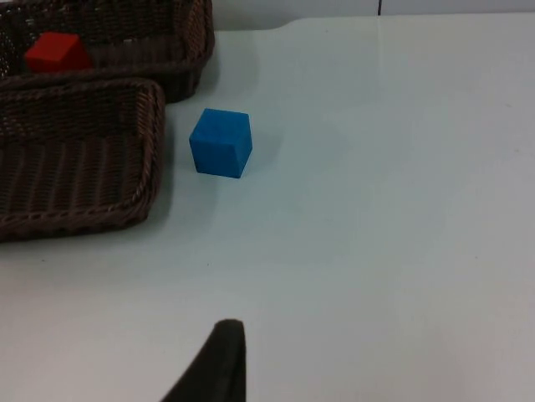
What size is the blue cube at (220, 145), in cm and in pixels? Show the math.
True span ≈ 6.8 cm
Edge pixels: (216, 175), (225, 110)
Apparent span = √((225 - 216)² + (175 - 110)²) = 66 px
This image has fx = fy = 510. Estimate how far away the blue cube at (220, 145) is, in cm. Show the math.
Depth = focal length · true span / apparent span = 510 · 6.8 / 66 = 52.5 cm
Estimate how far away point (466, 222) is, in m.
0.480
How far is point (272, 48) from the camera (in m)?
0.690
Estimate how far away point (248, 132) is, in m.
0.540
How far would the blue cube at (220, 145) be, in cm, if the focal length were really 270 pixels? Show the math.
Depth = focal length · true span / apparent span = 270 · 6.8 / 66 = 27.8 cm
